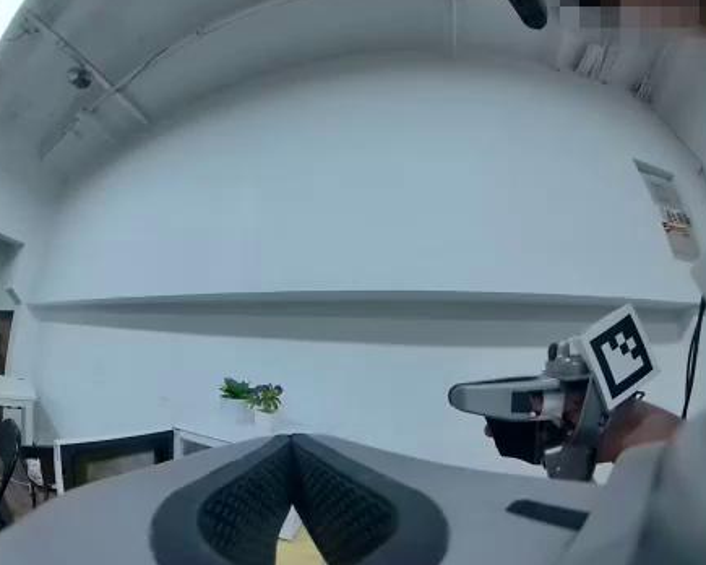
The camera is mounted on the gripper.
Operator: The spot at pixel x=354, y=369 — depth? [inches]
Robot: 35.1
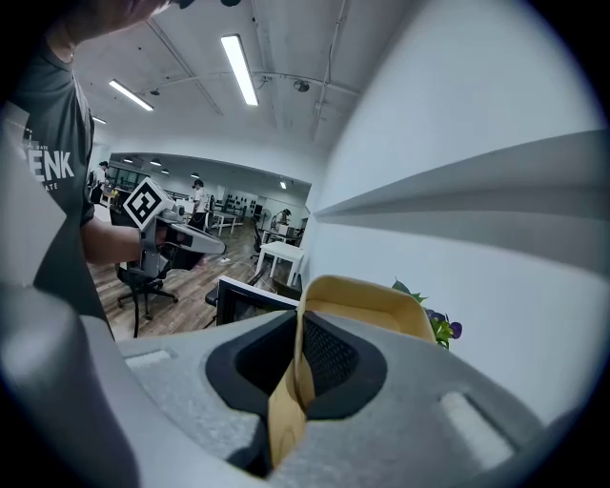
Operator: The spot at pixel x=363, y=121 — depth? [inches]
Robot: 38.3
